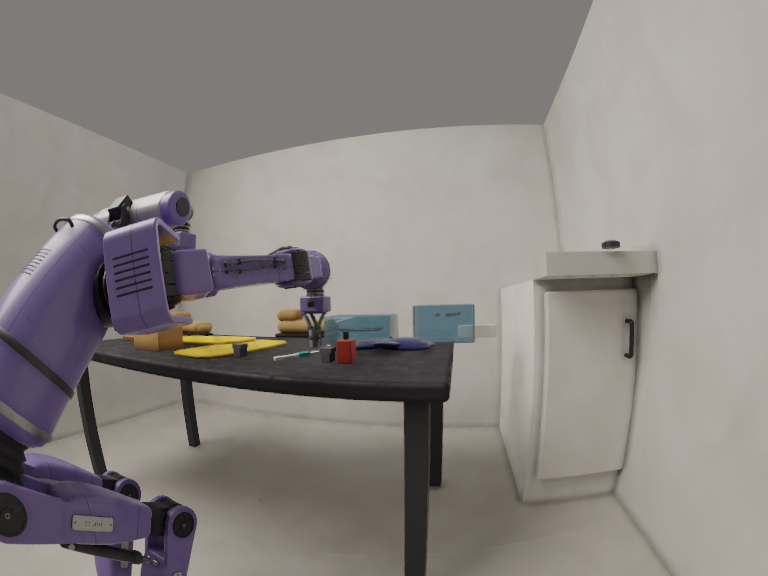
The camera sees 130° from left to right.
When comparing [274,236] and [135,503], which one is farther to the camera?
[274,236]

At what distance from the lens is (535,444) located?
1227 mm

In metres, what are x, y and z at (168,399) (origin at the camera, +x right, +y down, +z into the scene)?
(-1.977, 1.023, 2.565)

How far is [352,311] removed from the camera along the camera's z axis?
8.133 feet

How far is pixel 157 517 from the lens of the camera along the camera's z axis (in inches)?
19.28

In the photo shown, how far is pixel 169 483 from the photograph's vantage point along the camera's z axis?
130.5 cm

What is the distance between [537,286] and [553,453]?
69.9 centimetres

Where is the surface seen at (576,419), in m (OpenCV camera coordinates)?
(0.778, 0.532, 1.150)

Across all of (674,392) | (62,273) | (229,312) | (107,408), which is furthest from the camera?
(229,312)

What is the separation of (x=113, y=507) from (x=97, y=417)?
224.5 cm

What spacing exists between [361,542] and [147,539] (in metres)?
0.826

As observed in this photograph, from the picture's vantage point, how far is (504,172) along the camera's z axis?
2274 mm

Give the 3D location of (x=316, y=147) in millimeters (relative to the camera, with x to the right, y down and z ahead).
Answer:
(-556, -1158, 2599)

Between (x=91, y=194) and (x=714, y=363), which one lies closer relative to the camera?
(x=714, y=363)

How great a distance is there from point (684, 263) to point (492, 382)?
5.418ft

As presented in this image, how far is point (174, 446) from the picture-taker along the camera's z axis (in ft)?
5.765

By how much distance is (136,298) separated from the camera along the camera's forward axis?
43.9cm

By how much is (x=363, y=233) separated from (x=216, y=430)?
6.043ft

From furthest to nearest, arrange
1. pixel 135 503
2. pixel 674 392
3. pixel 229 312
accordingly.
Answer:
pixel 229 312 → pixel 674 392 → pixel 135 503

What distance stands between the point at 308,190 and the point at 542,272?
202.2 centimetres

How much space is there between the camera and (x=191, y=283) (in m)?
0.547

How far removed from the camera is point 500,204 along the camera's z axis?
227.5cm

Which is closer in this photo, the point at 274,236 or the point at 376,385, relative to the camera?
the point at 376,385
